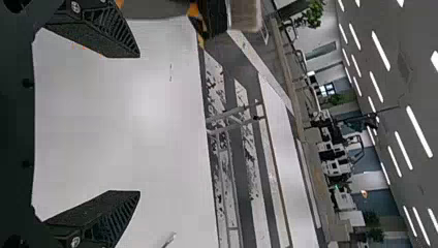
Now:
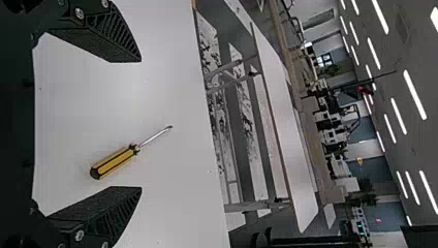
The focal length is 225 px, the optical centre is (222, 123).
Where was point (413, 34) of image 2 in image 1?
[415, 73]
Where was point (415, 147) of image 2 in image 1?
[422, 183]
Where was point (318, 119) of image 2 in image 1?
[321, 149]
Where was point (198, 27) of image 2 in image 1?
[205, 65]
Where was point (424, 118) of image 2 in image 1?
[430, 155]
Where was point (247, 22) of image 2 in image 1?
[252, 58]
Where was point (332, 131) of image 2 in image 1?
[335, 162]
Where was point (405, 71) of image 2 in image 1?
[408, 107]
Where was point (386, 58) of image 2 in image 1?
[389, 93]
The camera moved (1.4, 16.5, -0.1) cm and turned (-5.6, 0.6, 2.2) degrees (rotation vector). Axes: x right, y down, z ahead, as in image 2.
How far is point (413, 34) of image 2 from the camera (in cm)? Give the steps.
Same point in image 1: (415, 73)
Lens distortion: small
With the camera's turn undone = (415, 73) rotated by (5.6, -0.6, -2.2) degrees = (414, 42)
Shift in y = 42 - 34 = 8 px, too small to triangulate
Depth by eye: about 444.2 cm
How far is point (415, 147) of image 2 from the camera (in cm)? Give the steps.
Same point in image 1: (422, 183)
Lens distortion: small
With the camera's turn undone = (422, 183) rotated by (5.6, -0.6, -2.2) degrees = (416, 152)
Shift in y = 152 - 147 = 5 px, too small to triangulate
Depth by eye: about 651.0 cm
